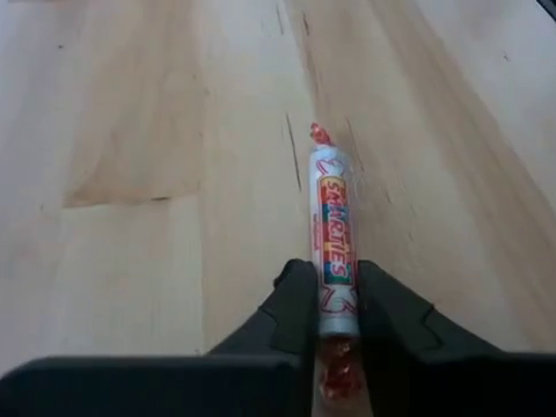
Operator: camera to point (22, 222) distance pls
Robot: 11.9 cm
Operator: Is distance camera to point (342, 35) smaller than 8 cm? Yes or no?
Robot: no
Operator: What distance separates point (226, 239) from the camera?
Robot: 11.6 cm
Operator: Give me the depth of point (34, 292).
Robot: 10.7 cm
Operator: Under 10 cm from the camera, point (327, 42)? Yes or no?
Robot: no
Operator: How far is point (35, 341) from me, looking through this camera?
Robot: 10.0 cm
